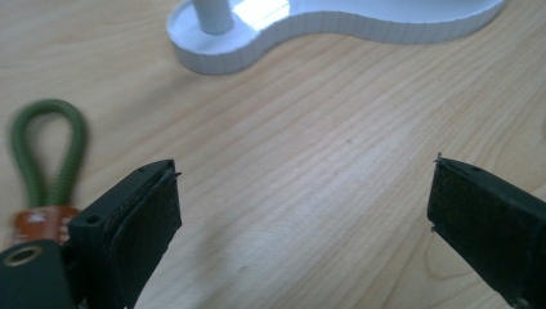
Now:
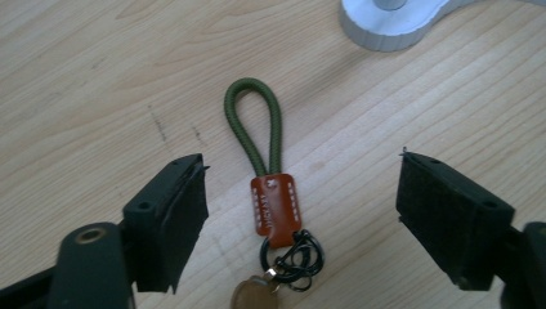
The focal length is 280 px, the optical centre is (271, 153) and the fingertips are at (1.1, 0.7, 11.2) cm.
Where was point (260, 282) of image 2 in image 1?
out of view
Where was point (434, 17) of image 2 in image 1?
[255, 39]
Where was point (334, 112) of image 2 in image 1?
[150, 136]
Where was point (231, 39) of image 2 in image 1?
[53, 64]
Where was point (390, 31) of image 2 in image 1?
[210, 50]
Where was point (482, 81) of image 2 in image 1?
[310, 101]
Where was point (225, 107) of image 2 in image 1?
[13, 131]
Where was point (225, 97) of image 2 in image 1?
[17, 119]
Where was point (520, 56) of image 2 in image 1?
[345, 78]
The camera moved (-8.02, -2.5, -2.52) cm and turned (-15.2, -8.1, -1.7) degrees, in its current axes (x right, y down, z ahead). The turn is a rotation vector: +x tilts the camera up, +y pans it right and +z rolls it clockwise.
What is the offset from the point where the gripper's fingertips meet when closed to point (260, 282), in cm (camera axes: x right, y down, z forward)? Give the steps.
Match in image 1: out of view, so can't triangulate
Estimated depth ≈ 14.2 cm
Right of the camera = (x - centre x) × depth / focal length = (260 - 271) × 14.2 / 280 = -0.6 cm
Down from the camera = (y - centre y) × depth / focal length = (282 - 153) × 14.2 / 280 = 6.5 cm
From the fingertips = (right, down, depth) - fingertips = (-0.6, 6.5, 14.2) - (1.1, 0.7, 11.2) = (-1.7, 5.8, 3.0) cm
Between the fingers? no
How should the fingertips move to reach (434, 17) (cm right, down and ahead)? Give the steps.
Match in image 1: (255, 39)
Lens distortion: small
Without the rotation = (255, 39) rotated by (15.2, 8.1, 1.7) degrees = (301, -61)
Parallax in x = 301 - 434 = -133 px
Pixels from centre = 301 - 271 = 30 px
Depth = (focal length × move right - pixels from centre × move ahead) / parallax = (280 × (-8.02) - 30 × (-2.52)) / (-133) = (-2245.6 - (-75.6)) / (-133) = -2170 / (-133) = 16.3 cm
Right of the camera ≈ 9.6 cm
Down from the camera ≈ -8.1 cm
From the fingertips = (right, down, depth) - fingertips = (9.6, -8.1, 16.3) - (1.1, 0.7, 11.2) = (8.5, -8.8, 5.1) cm
Between the fingers? no
